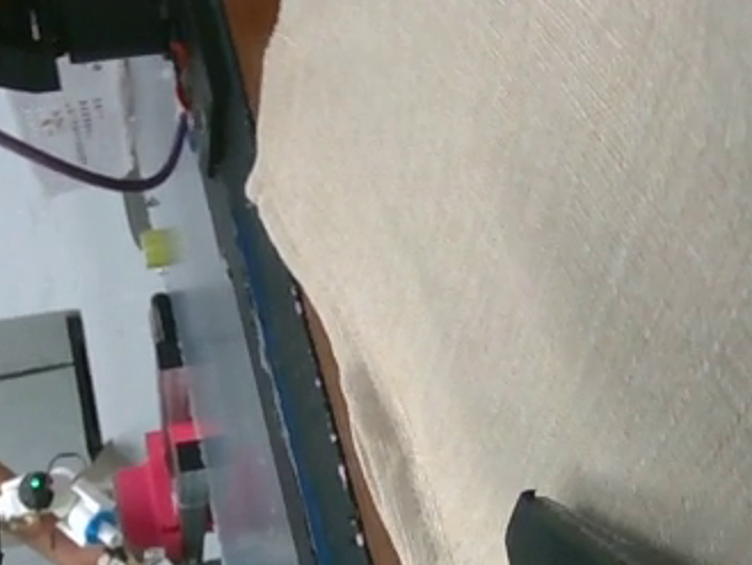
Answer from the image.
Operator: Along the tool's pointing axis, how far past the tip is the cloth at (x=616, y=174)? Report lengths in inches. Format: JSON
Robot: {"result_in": 0.7}
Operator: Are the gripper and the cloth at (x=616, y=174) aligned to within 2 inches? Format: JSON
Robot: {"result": false}
